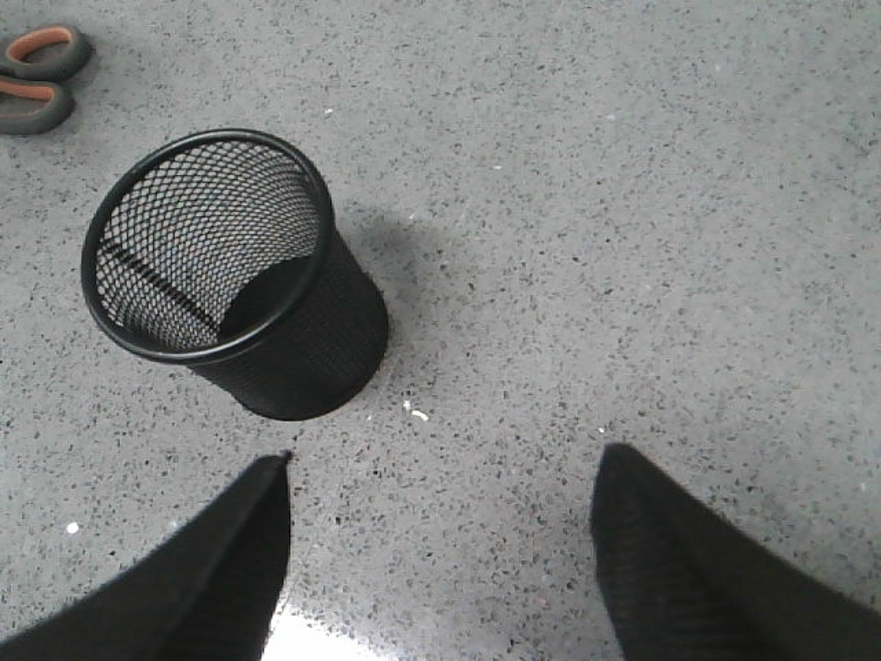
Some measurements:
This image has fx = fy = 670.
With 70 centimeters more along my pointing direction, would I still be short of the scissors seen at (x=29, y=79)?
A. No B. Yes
A. No
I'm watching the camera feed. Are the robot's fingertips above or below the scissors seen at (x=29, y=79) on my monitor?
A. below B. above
A. below
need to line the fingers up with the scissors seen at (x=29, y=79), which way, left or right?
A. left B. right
A. left
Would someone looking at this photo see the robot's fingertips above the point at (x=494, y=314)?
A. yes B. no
B. no
